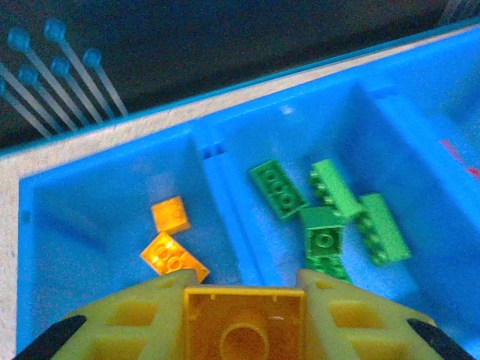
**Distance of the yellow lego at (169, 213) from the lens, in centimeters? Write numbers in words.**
thirty centimetres

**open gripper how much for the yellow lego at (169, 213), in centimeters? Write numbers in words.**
three centimetres

